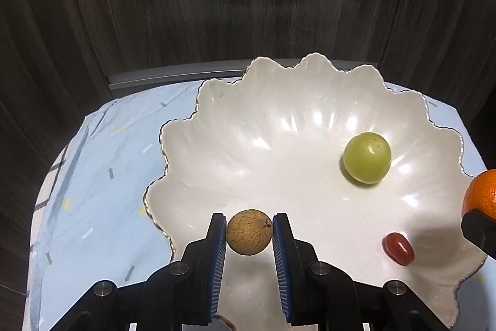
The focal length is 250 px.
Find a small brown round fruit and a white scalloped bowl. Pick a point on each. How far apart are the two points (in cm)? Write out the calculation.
Small brown round fruit: pixel (250, 227), depth ≈ 10.8 cm
White scalloped bowl: pixel (264, 139), depth ≈ 26.0 cm
Gap in the image plane ≈ 5.1 cm
Depth gap = 26.0 - 10.8 = 15.2 cm
Straight-line distance = sqrt(gap in the image plane^2 + depth gap^2) = sqrt(5.1^2 + 15.2^2) = 16.0 cm
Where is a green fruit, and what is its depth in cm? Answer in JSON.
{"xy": [367, 154], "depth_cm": 20.8}
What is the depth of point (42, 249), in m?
0.183
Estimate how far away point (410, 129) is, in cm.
23.2
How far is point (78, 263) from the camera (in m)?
0.183
